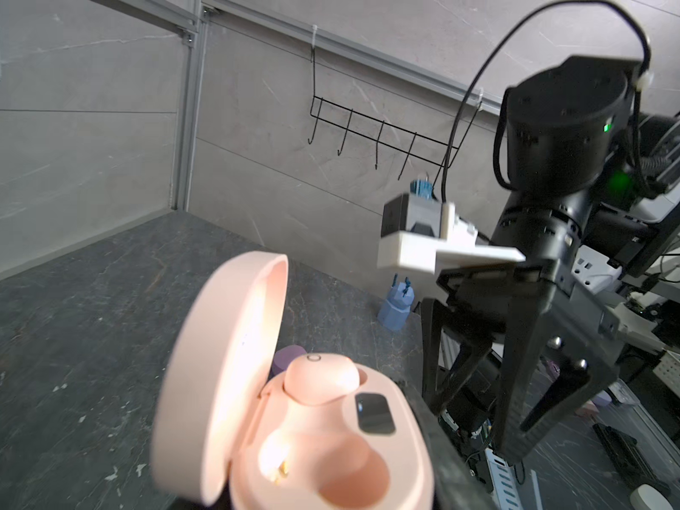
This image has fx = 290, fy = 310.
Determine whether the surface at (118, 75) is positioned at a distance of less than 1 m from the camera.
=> Yes
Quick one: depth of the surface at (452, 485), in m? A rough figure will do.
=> Roughly 0.06 m
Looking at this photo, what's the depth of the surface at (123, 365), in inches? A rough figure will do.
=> Roughly 15 in
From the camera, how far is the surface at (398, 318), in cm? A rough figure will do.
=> Roughly 64 cm
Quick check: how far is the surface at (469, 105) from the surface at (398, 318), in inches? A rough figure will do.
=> Roughly 18 in
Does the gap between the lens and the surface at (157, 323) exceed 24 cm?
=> Yes
